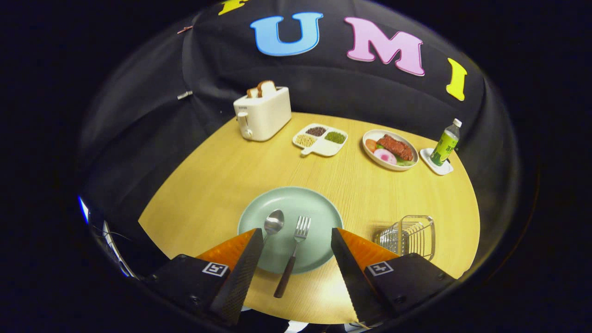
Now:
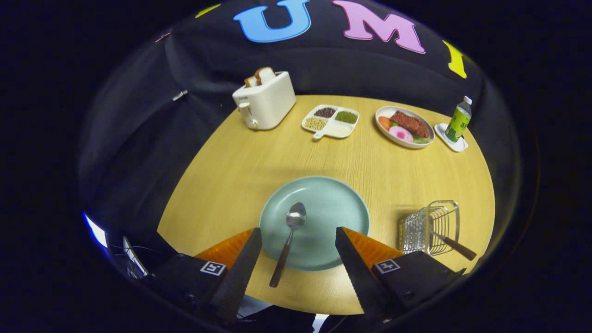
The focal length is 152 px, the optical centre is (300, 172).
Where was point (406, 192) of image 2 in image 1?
[384, 210]
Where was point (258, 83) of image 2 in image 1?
[259, 95]
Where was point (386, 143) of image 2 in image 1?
[369, 164]
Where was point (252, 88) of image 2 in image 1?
[252, 99]
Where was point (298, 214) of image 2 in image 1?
[276, 220]
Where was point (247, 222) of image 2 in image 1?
[227, 224]
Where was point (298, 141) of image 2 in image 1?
[287, 155]
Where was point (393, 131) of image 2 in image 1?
[378, 153]
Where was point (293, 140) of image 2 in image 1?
[283, 154]
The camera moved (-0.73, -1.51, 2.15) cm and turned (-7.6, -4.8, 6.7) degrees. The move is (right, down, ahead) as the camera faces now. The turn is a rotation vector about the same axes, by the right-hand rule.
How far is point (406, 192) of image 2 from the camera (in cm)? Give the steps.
Same point in image 1: (384, 210)
Lens distortion: too large to triangulate
Depth by eye: about 25.7 cm
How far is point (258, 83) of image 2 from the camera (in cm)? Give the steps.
Same point in image 1: (259, 95)
Lens distortion: too large to triangulate
Depth by eye: about 38.1 cm
